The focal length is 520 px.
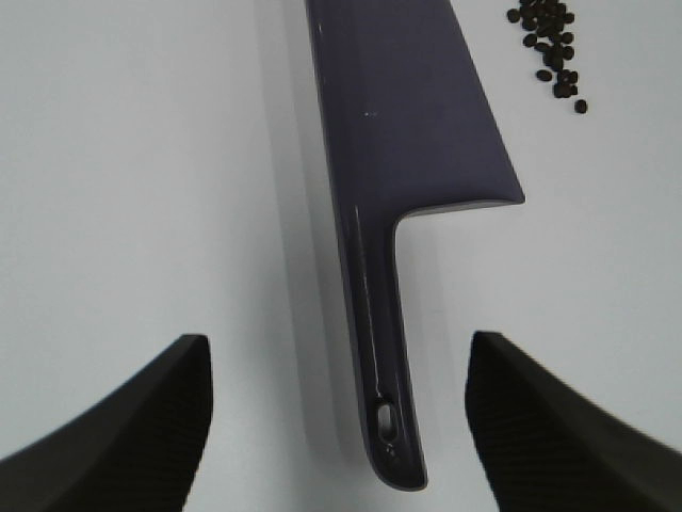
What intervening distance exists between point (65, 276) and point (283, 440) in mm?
149

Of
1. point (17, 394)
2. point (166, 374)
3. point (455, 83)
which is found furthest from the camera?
point (455, 83)

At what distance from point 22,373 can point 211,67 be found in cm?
19.9

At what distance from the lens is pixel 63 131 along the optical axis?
0.302 metres

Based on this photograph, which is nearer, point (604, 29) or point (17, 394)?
point (17, 394)

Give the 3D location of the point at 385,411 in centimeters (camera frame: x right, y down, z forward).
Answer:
(2.6, 10.0, 29.4)

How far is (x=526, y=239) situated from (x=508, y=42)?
129mm

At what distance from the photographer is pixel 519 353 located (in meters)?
0.106

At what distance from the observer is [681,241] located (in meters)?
0.333

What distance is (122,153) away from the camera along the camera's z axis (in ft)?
0.996

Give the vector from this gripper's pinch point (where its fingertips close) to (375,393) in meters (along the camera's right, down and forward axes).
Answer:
(0.021, 0.058, 0.175)

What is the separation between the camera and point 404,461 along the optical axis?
11.35 inches

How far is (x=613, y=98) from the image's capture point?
344mm

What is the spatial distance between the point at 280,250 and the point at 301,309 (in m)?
0.036

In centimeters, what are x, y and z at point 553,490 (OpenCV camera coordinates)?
(3.3, 3.9, 8.1)

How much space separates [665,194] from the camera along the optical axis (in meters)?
0.337

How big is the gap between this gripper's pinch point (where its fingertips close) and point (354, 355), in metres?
0.182

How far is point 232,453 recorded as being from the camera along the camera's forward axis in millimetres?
286

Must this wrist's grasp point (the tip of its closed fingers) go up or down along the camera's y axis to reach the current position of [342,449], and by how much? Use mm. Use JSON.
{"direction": "down", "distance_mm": 88}

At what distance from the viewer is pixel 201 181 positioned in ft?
1.004

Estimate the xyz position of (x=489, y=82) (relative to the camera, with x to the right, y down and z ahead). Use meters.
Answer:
(0.096, -0.095, 0.336)

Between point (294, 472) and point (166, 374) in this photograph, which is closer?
point (166, 374)

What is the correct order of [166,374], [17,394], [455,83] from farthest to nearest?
[455,83] > [17,394] > [166,374]

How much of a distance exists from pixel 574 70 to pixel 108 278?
1.026 feet

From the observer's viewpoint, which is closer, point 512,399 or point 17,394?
point 512,399

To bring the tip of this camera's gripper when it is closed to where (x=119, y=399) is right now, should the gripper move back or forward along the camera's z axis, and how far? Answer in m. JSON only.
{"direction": "back", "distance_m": 0.033}
